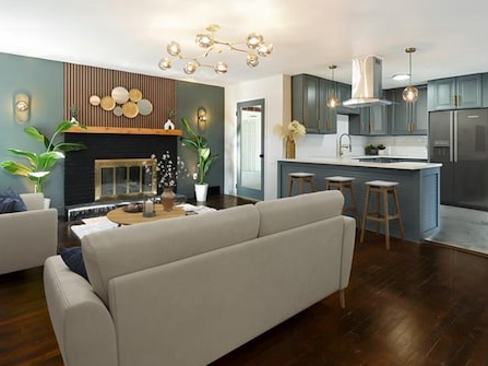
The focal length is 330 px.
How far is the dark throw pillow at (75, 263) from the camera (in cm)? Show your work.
Edge pixels: (79, 246), (87, 281)
Real size: about 18.0 cm
Apparent size = sqrt((87 - 79)^2 + (281 - 246)^2) = 36 px
Depth = focal length * real size / apparent size = 330 * 18.0 / 36 = 165.0 cm
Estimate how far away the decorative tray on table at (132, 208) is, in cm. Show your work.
Edge pixels: (122, 208), (143, 208)
Real size: about 22.3 cm
Apparent size = 143 - 122 = 21 px
Depth = focal length * real size / apparent size = 330 * 22.3 / 21 = 350.4 cm
